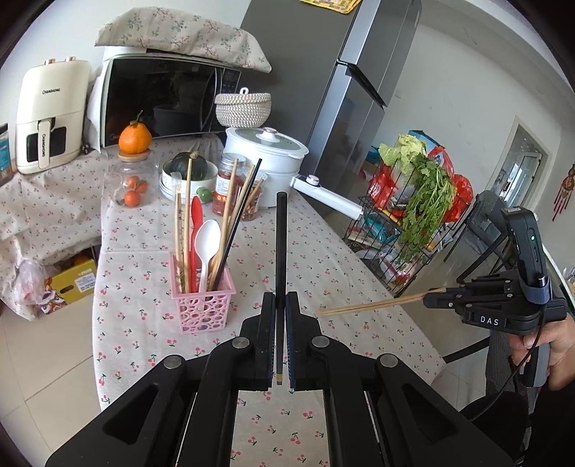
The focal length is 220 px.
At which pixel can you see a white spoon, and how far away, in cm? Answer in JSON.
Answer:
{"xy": [207, 239], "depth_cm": 27.9}

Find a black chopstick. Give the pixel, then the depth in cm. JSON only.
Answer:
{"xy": [281, 248], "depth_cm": 13.5}

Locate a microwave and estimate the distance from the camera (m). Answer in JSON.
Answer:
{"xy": [165, 97], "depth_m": 0.465}

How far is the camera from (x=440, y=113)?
208.2 centimetres

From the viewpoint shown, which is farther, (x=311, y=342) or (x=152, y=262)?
(x=152, y=262)

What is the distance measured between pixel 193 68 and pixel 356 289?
2.461 ft

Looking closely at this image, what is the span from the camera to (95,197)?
1.545ft

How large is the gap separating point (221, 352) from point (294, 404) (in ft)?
0.843

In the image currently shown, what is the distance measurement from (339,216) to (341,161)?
455mm

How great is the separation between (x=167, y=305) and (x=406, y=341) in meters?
0.459

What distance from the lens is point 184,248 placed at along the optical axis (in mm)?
271

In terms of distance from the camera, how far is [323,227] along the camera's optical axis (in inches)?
25.42

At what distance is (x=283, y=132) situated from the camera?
31.68 inches

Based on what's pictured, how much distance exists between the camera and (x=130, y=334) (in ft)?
0.810

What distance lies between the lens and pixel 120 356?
21.5 cm

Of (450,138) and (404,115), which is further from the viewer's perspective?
(404,115)

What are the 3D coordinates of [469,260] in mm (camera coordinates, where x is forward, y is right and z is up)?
(2038, 2409, -226)

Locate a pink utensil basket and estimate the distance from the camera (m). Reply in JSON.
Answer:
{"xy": [201, 305], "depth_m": 0.256}

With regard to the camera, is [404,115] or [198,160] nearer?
[198,160]

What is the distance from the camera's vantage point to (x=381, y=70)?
0.734 meters

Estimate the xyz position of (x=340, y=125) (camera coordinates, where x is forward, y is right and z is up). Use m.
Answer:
(0.747, 0.229, 0.452)
